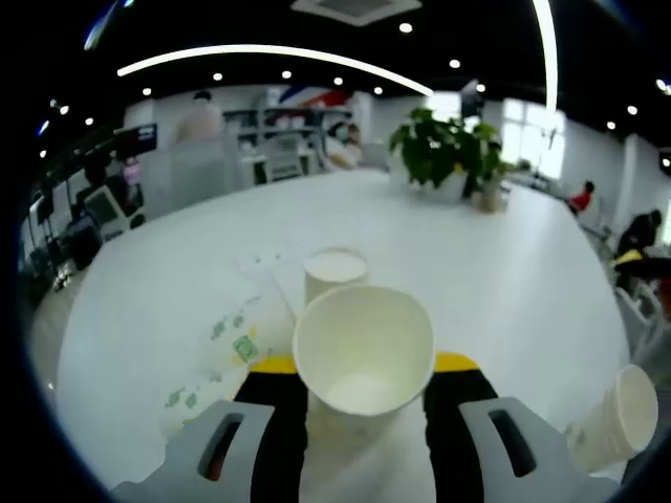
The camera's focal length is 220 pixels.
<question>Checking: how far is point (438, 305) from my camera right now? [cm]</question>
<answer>26.0 cm.</answer>
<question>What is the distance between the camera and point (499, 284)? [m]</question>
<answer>0.296 m.</answer>
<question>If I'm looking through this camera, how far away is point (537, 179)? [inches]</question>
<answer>82.0 in.</answer>
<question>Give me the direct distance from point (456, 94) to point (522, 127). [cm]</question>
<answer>184.8 cm.</answer>
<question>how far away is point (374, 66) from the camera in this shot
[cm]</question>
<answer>323.3 cm.</answer>
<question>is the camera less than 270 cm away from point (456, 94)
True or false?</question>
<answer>False.</answer>
